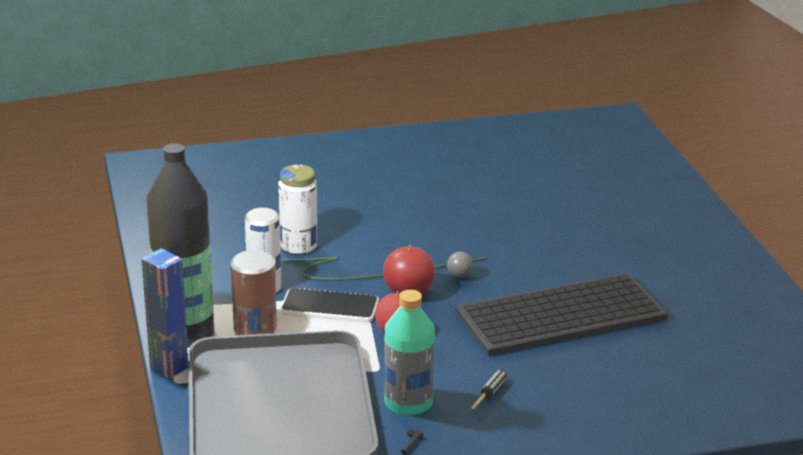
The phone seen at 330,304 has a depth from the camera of 2.51 m.
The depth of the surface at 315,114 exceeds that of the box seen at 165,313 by 2.49 m.
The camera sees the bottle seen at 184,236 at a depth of 2.32 m.
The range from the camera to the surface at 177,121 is 4.72 m.
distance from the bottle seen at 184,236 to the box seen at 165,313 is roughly 0.12 m
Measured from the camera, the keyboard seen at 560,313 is 2.48 m away.
